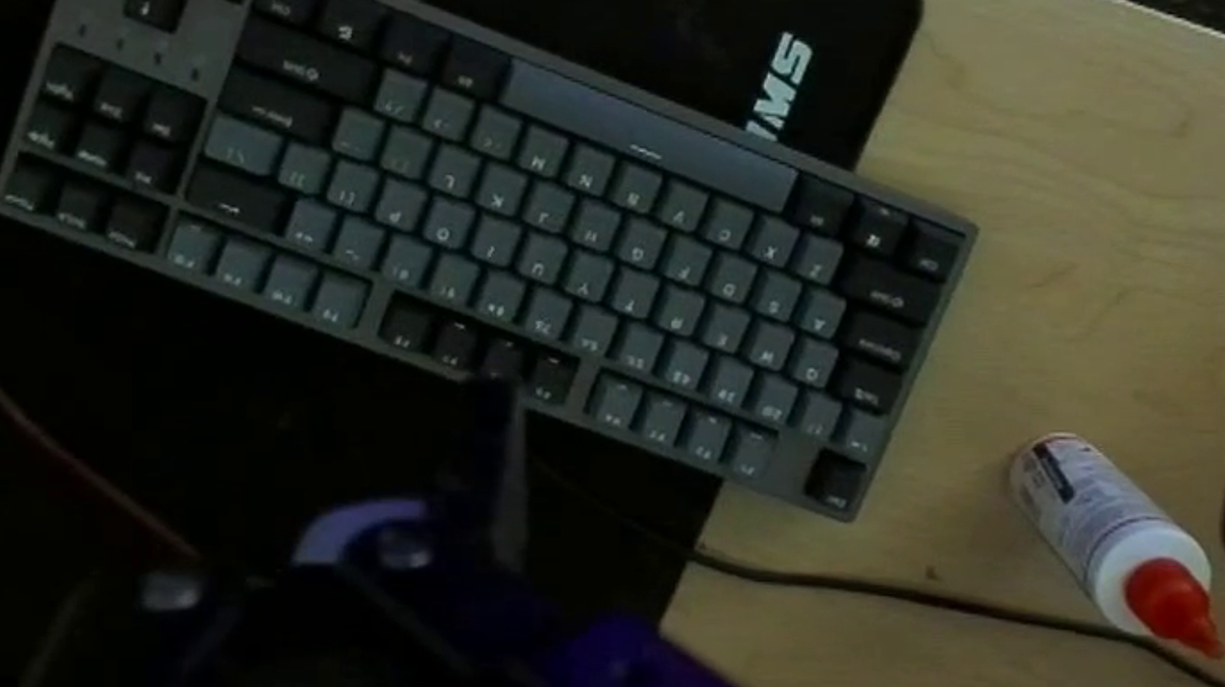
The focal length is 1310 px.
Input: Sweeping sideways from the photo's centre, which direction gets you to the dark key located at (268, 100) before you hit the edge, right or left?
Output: left
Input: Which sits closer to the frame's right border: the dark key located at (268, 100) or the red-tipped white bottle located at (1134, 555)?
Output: the red-tipped white bottle
